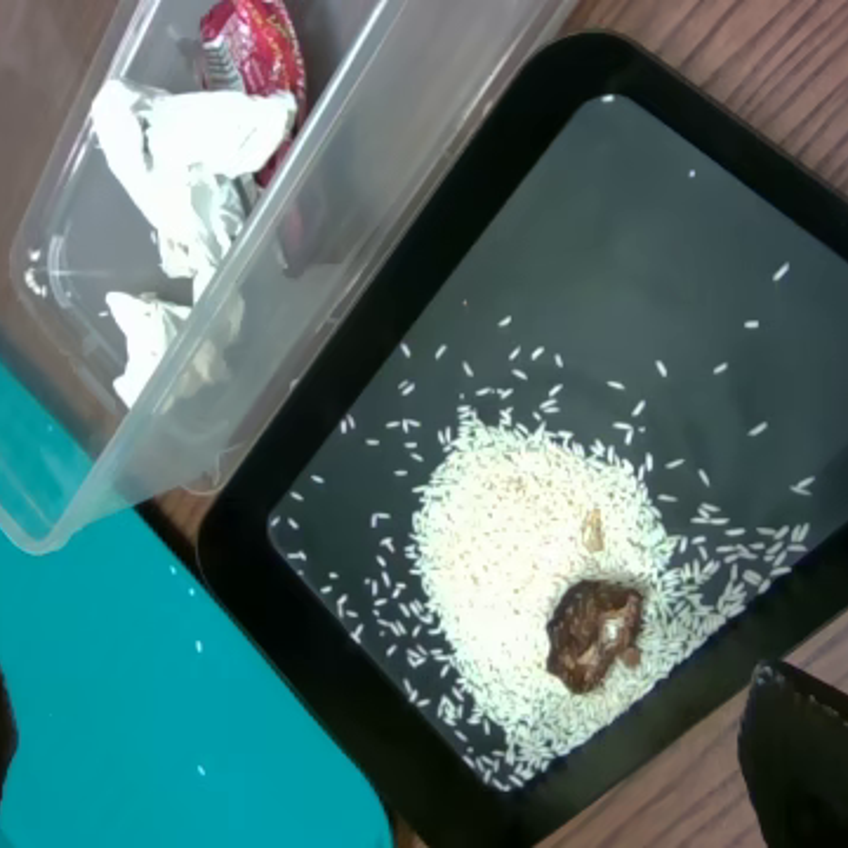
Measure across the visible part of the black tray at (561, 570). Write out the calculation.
Actual span ≈ 29.2 cm
Edges: (392, 805), (834, 194)
Span in pixels = √((834 - 392)² + (805 - 194)²) = 754 px
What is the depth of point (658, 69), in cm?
25.3
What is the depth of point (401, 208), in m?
0.305
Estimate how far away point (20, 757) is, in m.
0.497
